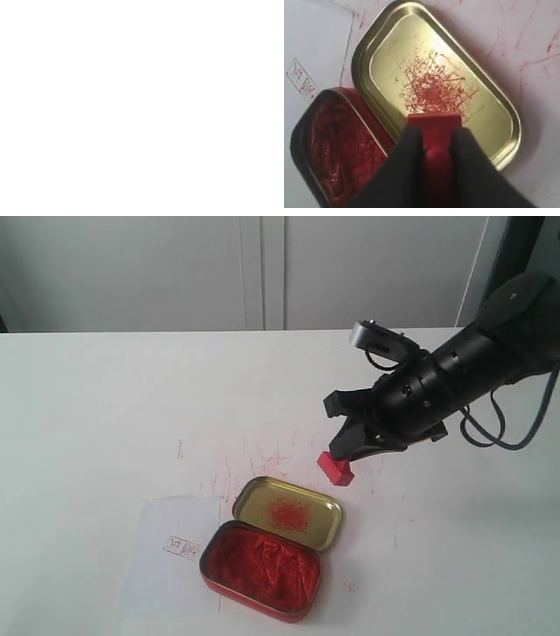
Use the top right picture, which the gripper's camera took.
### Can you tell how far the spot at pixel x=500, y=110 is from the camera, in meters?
about 0.213 meters

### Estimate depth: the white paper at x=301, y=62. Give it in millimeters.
about 303 millimeters

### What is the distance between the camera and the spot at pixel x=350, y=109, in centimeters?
about 25.6 centimeters

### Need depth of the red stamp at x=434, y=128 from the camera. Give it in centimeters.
about 11.7 centimeters

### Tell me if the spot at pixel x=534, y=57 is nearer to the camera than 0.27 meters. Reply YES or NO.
YES

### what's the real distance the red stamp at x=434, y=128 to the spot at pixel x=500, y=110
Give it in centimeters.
about 10.6 centimeters

